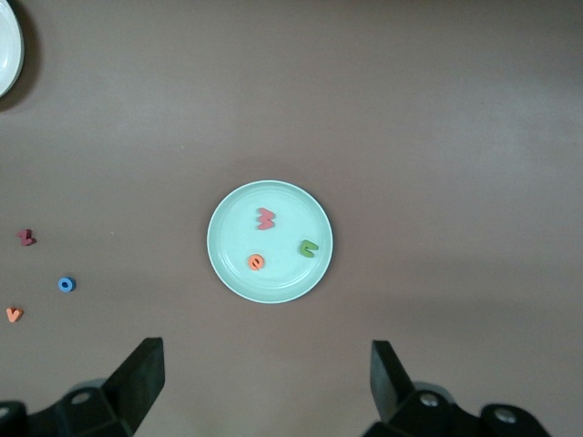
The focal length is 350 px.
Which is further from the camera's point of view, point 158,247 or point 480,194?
point 158,247

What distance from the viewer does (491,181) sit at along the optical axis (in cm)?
54.9

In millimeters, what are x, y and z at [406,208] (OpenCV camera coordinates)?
(180, -19, 561)

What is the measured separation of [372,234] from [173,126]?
0.362 metres

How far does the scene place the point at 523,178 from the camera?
21.51 inches

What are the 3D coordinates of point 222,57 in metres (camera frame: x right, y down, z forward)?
(-0.109, -0.250, 0.540)

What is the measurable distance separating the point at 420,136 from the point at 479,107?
9.8 cm

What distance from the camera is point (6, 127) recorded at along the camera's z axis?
0.572 m

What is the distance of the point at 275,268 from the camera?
0.580 m

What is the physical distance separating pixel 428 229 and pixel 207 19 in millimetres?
475

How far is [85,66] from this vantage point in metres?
0.552

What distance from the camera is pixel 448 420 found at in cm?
9.7

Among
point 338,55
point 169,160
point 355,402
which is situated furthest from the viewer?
point 355,402

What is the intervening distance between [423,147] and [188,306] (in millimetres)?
466

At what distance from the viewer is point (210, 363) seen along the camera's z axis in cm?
61.5

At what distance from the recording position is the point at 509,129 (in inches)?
21.13

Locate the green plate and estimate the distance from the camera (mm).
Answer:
(232, 246), 576 mm

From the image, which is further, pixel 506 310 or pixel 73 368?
pixel 73 368
